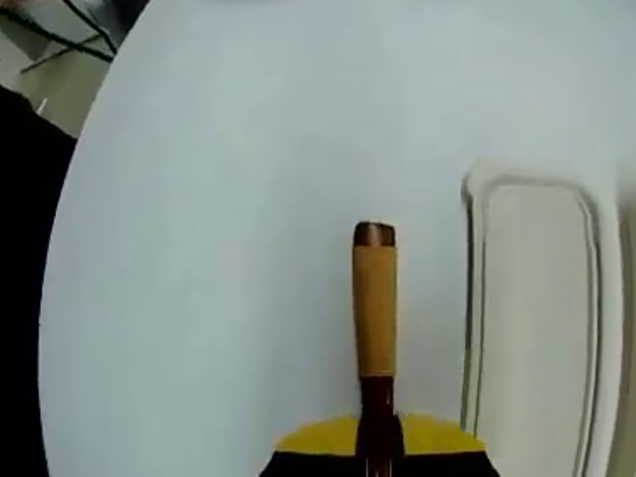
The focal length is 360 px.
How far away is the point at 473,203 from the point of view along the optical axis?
12.7 centimetres

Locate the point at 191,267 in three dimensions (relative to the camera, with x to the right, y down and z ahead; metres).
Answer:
(-0.055, 0.012, 0.147)

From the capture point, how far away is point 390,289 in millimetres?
104

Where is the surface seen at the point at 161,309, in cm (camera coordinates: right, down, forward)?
(-7.0, 3.0, 14.5)

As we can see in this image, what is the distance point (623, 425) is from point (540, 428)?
41 mm

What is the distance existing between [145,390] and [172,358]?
0.02m

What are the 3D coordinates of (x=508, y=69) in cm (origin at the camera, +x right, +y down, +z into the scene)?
(8.9, -8.4, 14.1)

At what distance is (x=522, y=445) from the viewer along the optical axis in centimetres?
10.0

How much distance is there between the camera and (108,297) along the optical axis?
6.04 inches

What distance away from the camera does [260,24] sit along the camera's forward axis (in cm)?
18.1

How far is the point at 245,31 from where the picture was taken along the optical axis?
18.1 centimetres

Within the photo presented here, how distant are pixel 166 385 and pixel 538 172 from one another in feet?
0.60

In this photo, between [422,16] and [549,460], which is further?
[422,16]

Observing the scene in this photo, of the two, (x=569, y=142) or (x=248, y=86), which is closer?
(x=569, y=142)

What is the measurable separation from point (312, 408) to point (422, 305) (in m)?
0.06

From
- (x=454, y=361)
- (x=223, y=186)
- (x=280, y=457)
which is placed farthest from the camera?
(x=223, y=186)

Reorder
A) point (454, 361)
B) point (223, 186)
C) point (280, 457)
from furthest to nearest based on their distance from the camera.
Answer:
point (223, 186)
point (454, 361)
point (280, 457)

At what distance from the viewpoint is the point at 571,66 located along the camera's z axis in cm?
13.6

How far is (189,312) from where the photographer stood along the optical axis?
5.58 inches

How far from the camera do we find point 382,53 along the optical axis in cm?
15.7

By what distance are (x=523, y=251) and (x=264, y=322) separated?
0.10 metres

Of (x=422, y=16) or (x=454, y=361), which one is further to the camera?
(x=422, y=16)

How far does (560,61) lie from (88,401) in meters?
0.30
